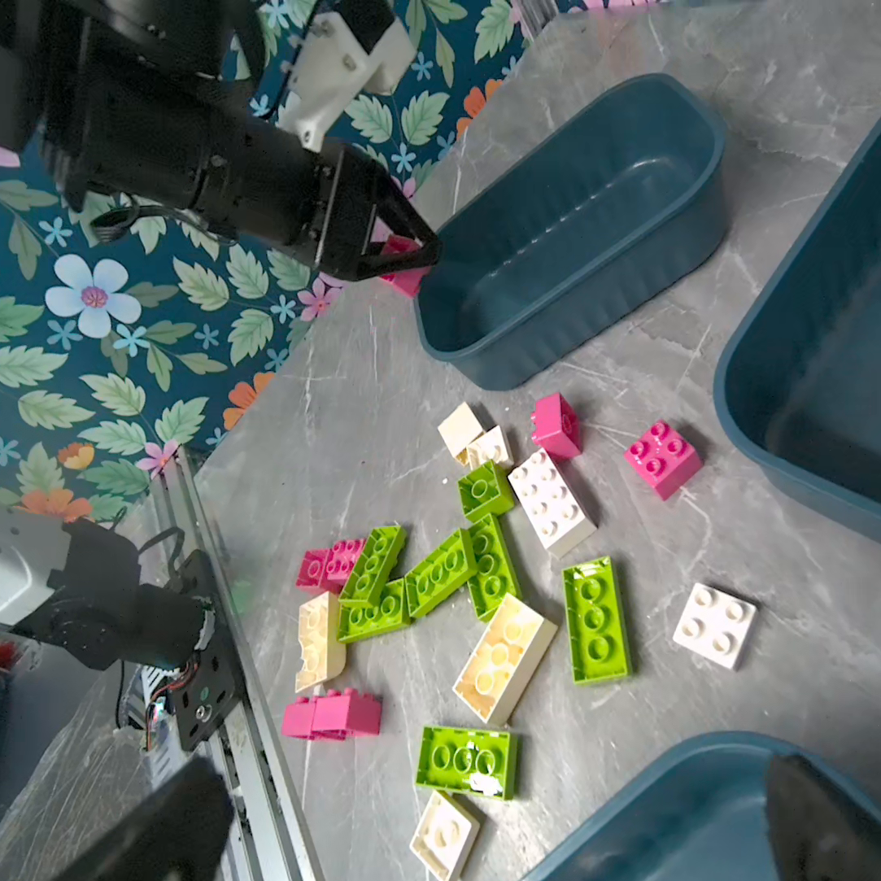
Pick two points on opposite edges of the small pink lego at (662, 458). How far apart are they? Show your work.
True size ≈ 3.5 cm
Opposite edges: (642, 436), (684, 481)
Size in the image = √((684 - 642)² + (481 - 436)²) = 62 px
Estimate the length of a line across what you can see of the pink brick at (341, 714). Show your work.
True size ≈ 4.5 cm
Opposite edges: (313, 714), (381, 714)
Size in the image = 381 - 313 = 68 px
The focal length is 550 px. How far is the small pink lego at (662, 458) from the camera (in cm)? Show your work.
Depth = focal length · true size / size in the image = 550 · 3.5 / 62 = 31.0 cm
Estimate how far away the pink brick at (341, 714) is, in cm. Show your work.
Depth = focal length · true size / size in the image = 550 · 4.5 / 68 = 36.4 cm
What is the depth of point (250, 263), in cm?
70.9
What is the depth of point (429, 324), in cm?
45.3
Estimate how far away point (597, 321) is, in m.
0.398
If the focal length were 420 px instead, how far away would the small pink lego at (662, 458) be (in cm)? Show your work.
Depth = focal length · true size / size in the image = 420 · 3.5 / 62 = 23.7 cm
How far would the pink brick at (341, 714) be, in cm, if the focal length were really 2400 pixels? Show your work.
Depth = focal length · true size / size in the image = 2400 · 4.5 / 68 = 158.8 cm
